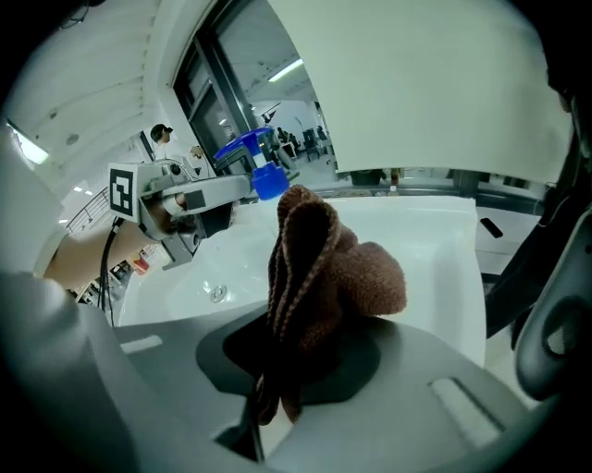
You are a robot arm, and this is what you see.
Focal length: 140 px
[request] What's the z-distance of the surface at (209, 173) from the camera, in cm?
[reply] 176.7 centimeters
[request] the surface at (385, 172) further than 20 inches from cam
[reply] yes
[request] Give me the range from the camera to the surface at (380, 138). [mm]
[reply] 572 millimeters
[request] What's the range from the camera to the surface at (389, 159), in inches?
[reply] 24.2 inches
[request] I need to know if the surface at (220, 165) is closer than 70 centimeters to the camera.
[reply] no
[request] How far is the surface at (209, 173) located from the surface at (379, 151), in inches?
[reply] 82.7 inches
